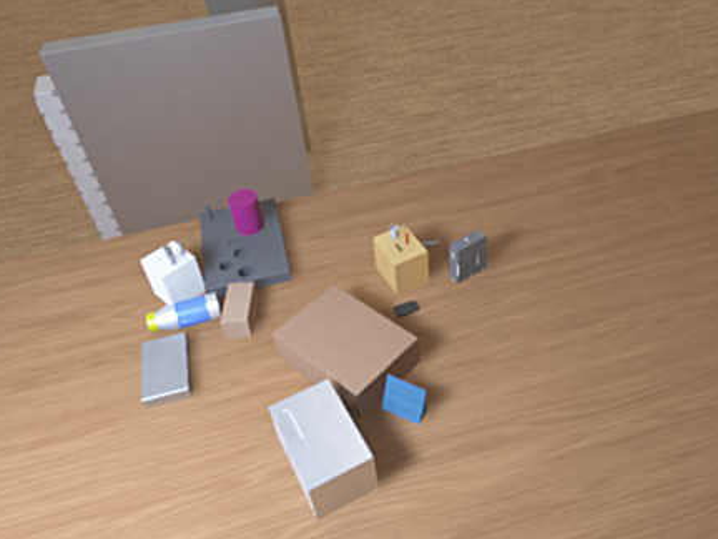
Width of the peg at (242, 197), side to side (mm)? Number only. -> 51
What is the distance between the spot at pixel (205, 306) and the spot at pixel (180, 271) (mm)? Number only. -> 73
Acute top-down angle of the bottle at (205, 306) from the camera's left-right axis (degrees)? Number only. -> 16
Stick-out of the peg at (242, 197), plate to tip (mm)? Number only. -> 65
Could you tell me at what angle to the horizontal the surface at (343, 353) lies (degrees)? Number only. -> 0
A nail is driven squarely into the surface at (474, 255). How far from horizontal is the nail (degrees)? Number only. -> 0
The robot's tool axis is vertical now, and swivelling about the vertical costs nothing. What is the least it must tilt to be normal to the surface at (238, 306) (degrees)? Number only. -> 1
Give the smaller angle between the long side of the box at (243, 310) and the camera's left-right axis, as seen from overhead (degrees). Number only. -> 89
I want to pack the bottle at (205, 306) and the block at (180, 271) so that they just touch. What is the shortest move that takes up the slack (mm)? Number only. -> 14
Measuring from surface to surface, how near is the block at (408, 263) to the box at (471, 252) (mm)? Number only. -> 36
